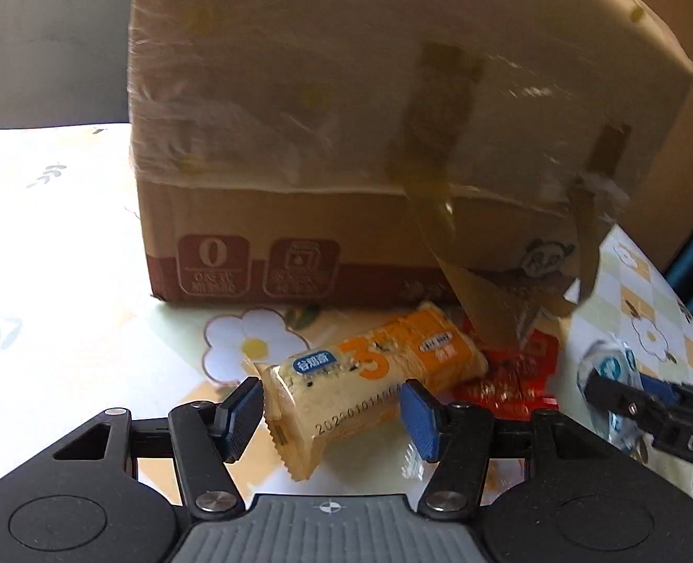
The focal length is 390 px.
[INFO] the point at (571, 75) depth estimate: 13 centimeters
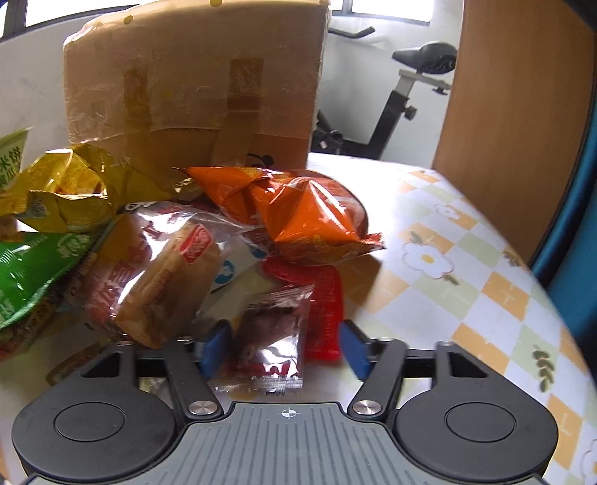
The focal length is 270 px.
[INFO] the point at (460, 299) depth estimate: 21 centimeters
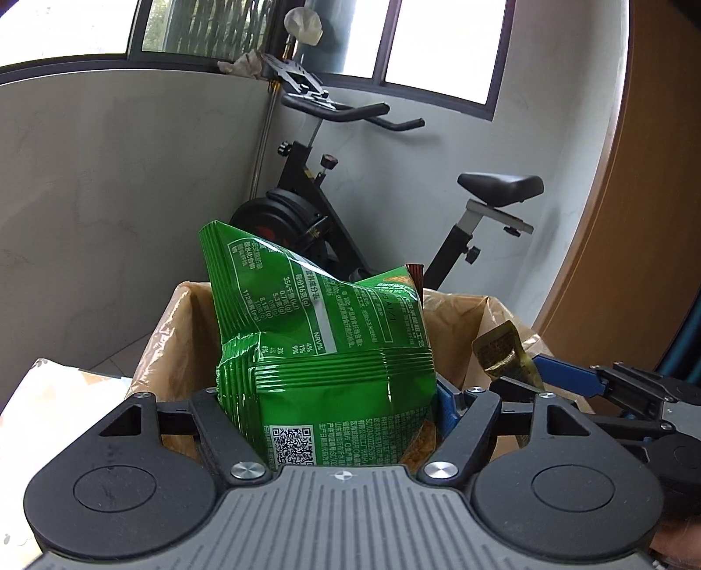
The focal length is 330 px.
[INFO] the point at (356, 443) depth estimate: 10 centimeters
